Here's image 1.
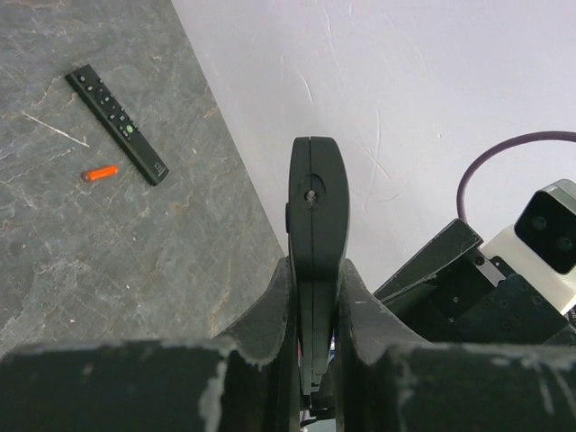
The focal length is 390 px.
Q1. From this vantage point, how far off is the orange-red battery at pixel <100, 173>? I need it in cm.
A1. 43.4

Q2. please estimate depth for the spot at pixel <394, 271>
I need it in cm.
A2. 80.3

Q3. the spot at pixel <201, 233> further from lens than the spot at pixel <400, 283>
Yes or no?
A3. yes

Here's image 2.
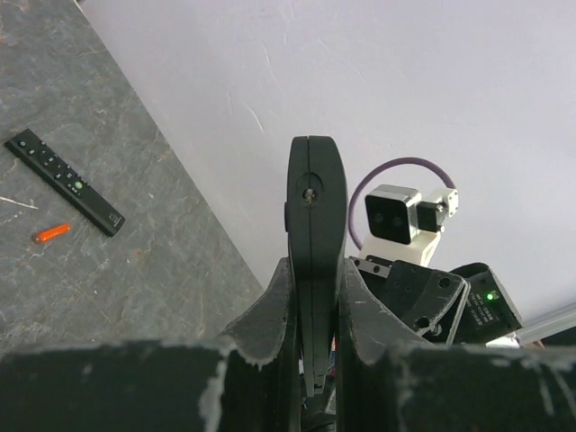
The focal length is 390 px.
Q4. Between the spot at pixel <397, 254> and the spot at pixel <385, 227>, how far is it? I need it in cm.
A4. 2.4

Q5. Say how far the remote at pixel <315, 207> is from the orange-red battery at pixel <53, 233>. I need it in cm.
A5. 43.6

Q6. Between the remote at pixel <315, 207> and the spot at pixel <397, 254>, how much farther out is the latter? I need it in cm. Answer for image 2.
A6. 21.4

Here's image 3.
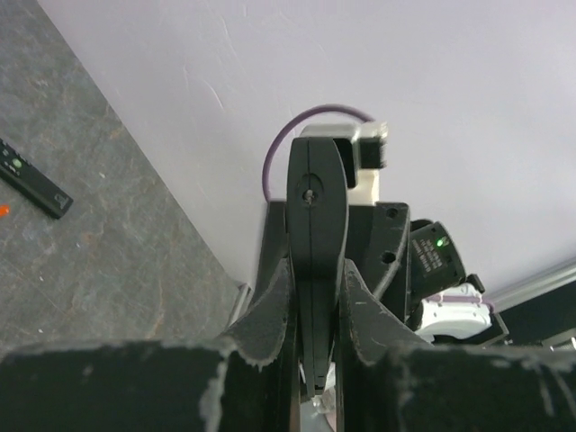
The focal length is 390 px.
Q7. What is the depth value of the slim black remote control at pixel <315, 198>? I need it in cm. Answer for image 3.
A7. 9.9

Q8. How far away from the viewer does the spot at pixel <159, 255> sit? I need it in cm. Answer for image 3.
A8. 64.0

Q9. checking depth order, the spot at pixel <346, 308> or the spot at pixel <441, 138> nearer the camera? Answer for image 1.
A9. spot at pixel <346, 308>

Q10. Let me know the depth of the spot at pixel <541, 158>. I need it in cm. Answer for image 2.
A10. 68.3

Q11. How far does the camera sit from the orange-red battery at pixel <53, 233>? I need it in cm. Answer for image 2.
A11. 44.5

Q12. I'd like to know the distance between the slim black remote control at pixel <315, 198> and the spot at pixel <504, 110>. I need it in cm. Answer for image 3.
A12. 73.8

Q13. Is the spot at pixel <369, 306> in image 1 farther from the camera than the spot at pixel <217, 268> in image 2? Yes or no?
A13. no

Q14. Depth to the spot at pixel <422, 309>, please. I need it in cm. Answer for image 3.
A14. 39.1

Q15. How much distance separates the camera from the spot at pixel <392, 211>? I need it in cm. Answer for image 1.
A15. 76.4

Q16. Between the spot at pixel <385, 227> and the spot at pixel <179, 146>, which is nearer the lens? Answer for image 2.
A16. spot at pixel <385, 227>

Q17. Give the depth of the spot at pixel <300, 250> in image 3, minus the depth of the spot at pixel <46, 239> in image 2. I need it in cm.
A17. -33.8

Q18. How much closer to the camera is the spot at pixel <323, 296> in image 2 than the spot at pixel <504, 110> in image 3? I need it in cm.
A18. 58.7

